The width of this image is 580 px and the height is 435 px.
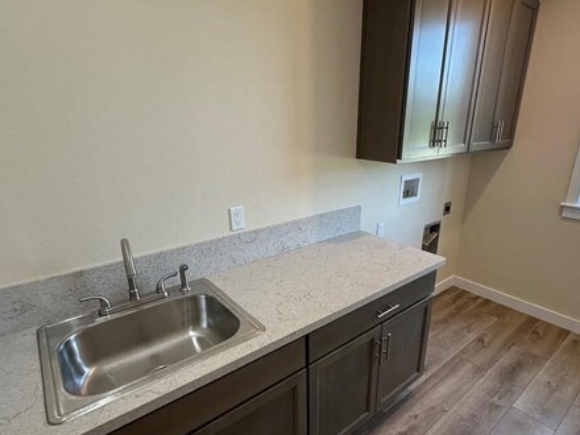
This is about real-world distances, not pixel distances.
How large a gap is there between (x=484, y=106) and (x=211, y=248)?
178 cm

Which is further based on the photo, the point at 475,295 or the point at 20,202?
the point at 475,295

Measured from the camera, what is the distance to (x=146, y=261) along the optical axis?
137 centimetres

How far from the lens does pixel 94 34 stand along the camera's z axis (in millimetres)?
1159

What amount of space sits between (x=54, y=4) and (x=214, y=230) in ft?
2.89

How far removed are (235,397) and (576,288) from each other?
2545 mm

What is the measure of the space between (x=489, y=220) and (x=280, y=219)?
194cm

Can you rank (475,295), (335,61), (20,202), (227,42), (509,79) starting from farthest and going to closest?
(475,295), (509,79), (335,61), (227,42), (20,202)

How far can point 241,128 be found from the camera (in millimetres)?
1502

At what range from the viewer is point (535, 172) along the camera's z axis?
2.32 meters

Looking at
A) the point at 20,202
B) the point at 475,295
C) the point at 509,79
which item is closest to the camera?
the point at 20,202

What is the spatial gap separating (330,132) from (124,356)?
136 centimetres

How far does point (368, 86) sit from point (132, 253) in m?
1.36

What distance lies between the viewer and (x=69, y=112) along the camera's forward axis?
45.8 inches

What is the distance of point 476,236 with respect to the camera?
109 inches

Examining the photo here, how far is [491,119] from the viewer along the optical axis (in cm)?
208

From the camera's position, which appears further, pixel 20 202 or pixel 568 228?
pixel 568 228

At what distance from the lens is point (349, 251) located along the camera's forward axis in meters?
1.73

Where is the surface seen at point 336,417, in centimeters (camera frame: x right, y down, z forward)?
(21, 86, 138)

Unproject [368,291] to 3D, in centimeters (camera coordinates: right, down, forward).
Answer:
(32, 30, 131)

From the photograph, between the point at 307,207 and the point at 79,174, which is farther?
the point at 307,207

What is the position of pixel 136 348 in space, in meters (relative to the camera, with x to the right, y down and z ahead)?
(-0.57, 0.50, 1.29)

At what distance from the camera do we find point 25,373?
3.22 ft
